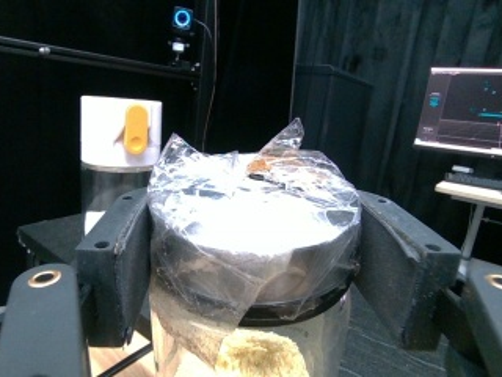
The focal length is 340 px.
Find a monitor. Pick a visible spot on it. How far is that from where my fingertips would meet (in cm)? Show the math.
Where the fingertips would meet: at (247, 208), depth ≈ 11.2 cm
Monitor: at (488, 107), depth ≈ 140.7 cm
Ahead = object depth - fingertip depth = 140.7 - 11.2 = 129.5 cm
Right of the fingertips ≈ 110.8 cm
Down from the fingertips ≈ -34.2 cm
Total distance = sqrt(ahead^2 + right^2 + down^2) = sqrt(129.5^2 + 110.8^2 + (-34.2)^2) = 173.8 cm
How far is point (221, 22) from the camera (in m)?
1.440
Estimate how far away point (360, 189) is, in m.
2.021
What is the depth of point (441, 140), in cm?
151.2
